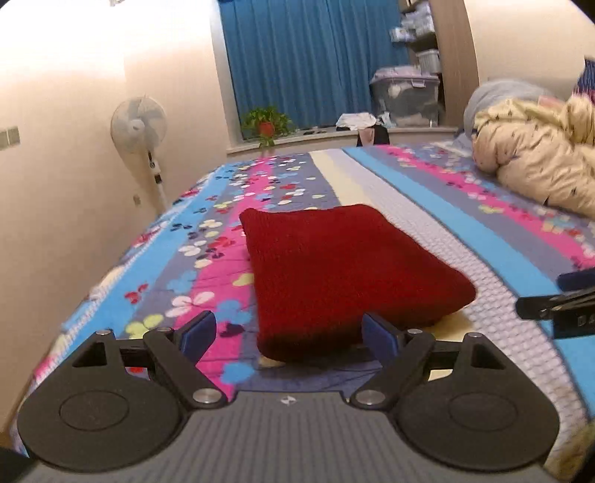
Q1. How far do you reckon pixel (271, 58) is from pixel (67, 213)? (Unit: metres)
A1. ~2.28 m

Q2. How far do you reckon pixel (110, 364) is from pixel (279, 48)? (Unit: metres)
A2. ~2.96 m

Q3. How far do you reckon pixel (237, 69) is from pixel (103, 271)? (Unit: metres)
A3. ~2.21 m

Q4. What depth does the camera see pixel (237, 69) at? (Unit: metres)
A4. ~2.31 m

Q5. Between pixel (97, 88) and pixel (110, 364), which is further from where the shot was taken?
A5. pixel (97, 88)

Q6. Between pixel (279, 48) and pixel (67, 213), which is at greater depth?
A6. pixel (279, 48)

Q7. camera to pixel (271, 58) distance pls
(Unit: metres)
A7. ~2.27 m

Q8. Compute the depth of pixel (103, 271) in camera coordinates. (Unit: metres)
A8. ~1.50 m

